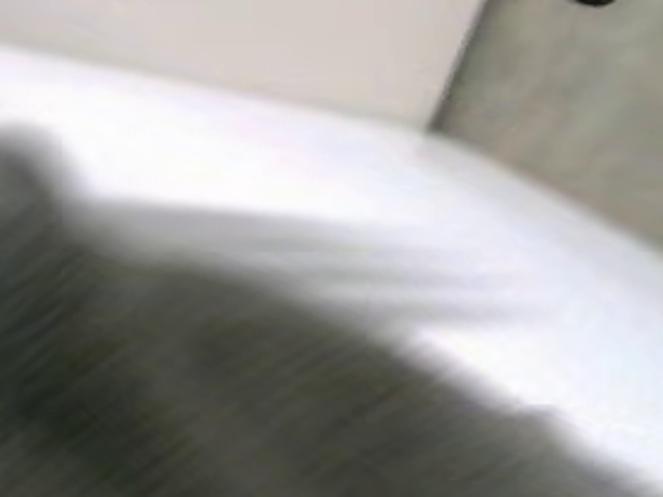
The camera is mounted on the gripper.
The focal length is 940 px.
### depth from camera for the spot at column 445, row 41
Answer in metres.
0.837 m

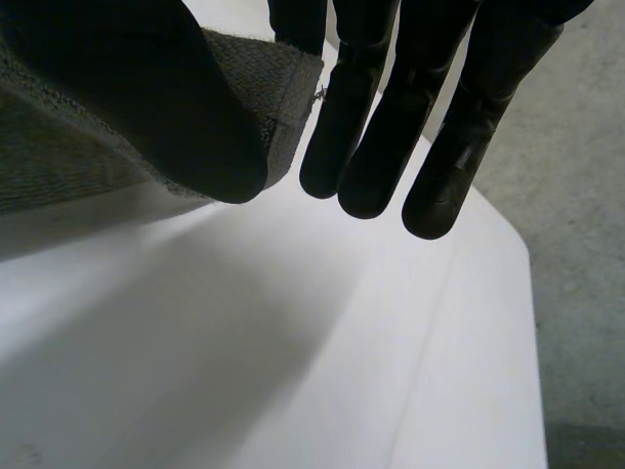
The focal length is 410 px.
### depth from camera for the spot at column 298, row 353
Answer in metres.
0.220 m

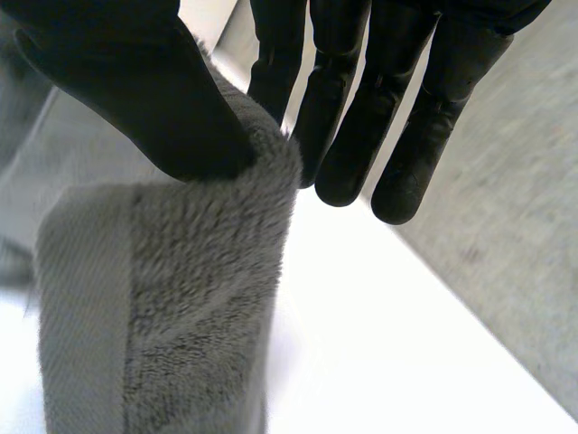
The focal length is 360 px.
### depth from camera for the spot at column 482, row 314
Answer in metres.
0.600 m

